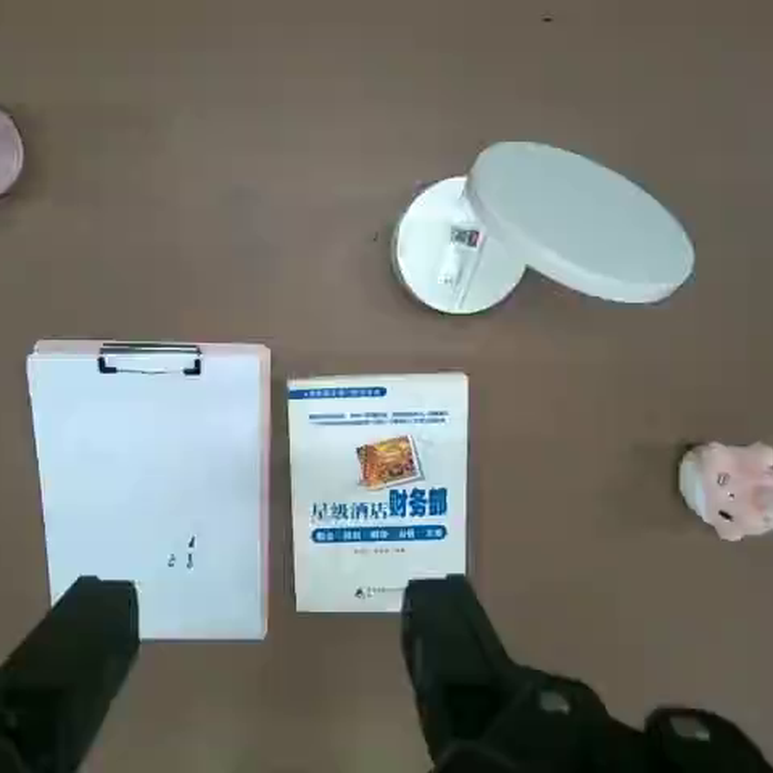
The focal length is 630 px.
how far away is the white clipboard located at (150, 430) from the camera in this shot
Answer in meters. 0.598 meters.
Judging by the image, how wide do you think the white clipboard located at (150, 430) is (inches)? 8.8 inches.
